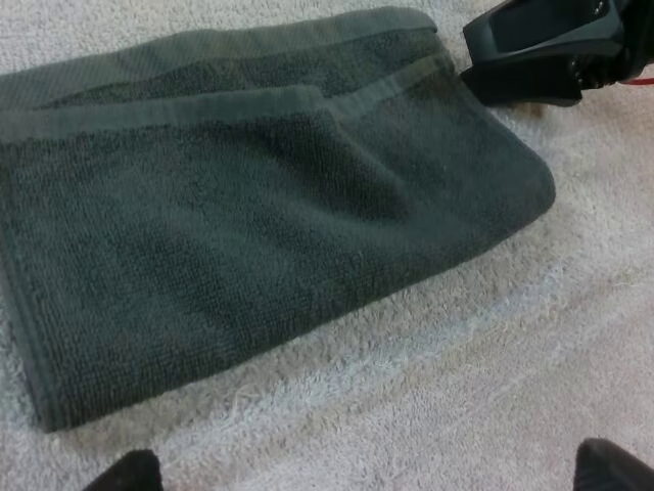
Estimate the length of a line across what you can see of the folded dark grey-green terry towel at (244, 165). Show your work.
Physical size ≈ 14.7 cm
Edge pixels: (194, 31), (307, 330)
Apparent size = √((307 - 194)² + (330 - 31)²) = 320 px
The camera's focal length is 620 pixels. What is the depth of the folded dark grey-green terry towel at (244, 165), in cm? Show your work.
Distance = focal length × physical size / apparent size = 620 × 14.7 / 320 = 28.5 cm
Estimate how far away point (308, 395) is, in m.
0.27
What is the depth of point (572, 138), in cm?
40.2
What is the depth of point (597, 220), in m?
0.39
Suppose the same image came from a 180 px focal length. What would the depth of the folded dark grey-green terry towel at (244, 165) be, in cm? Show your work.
Distance = focal length × physical size / apparent size = 180 × 14.7 / 320 = 8.3 cm
